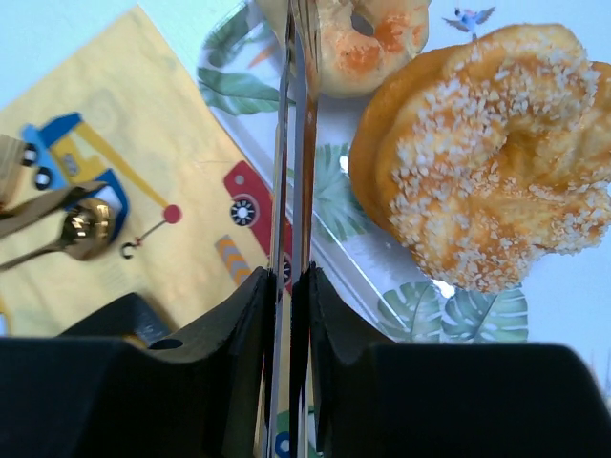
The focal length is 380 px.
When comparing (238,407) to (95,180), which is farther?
(95,180)

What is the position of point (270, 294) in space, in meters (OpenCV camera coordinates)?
(-0.012, 0.020, 0.123)

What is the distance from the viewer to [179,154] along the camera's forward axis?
0.279 meters

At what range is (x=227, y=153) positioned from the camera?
0.274m

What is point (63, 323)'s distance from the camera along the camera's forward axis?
284 millimetres

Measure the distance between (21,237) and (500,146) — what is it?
337 millimetres

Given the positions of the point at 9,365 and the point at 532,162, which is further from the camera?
the point at 532,162

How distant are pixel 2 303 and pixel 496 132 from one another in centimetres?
36.0

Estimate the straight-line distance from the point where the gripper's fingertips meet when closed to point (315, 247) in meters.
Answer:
0.115

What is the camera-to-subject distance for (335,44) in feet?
0.651

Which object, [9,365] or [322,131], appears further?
[322,131]

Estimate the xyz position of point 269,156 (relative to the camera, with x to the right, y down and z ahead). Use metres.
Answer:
(-0.026, -0.056, 0.268)

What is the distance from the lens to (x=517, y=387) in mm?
31

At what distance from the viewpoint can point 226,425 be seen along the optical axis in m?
0.063

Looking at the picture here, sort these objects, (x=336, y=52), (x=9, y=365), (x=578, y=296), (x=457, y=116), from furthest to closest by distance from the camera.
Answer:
(x=578, y=296) > (x=336, y=52) > (x=457, y=116) > (x=9, y=365)

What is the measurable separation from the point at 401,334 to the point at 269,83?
0.200m

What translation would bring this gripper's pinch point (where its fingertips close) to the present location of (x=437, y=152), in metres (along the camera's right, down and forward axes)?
(0.065, -0.053, 0.015)

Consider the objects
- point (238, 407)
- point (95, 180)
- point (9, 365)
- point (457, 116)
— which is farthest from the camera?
point (95, 180)

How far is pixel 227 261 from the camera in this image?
271 mm

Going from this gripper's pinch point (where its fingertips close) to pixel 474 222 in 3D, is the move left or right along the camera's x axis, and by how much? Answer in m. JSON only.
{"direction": "right", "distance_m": 0.082}

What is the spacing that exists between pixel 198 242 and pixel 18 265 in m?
0.149

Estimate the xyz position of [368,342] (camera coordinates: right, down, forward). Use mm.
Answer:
(13, 22, 78)

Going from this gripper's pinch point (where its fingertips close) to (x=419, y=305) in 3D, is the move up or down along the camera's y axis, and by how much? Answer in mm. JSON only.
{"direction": "down", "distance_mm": 31}

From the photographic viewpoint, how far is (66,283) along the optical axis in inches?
11.22

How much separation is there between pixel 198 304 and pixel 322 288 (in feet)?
0.585

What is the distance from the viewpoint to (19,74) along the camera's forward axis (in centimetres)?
29.8

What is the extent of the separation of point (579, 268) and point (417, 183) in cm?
15.3
